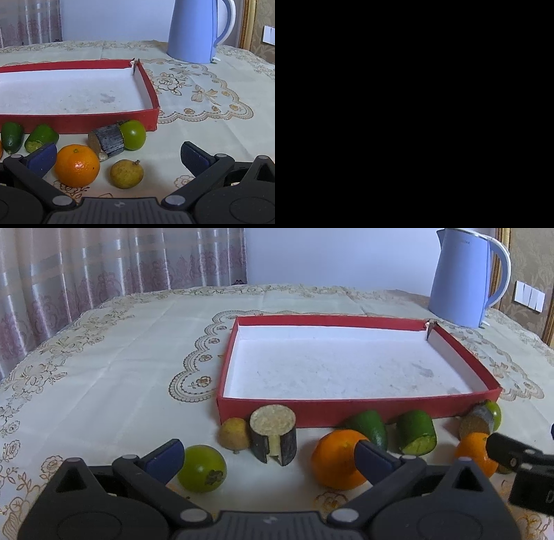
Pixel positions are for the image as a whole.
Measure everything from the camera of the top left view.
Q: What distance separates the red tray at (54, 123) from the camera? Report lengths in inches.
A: 8.8 inches
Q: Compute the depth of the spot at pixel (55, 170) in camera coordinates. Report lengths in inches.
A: 6.5 inches
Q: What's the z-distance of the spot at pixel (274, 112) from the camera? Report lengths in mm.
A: 326 millimetres
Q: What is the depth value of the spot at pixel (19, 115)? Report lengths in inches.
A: 8.2 inches
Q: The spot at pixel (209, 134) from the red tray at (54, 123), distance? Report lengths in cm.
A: 21.0 centimetres
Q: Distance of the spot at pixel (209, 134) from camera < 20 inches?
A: Yep
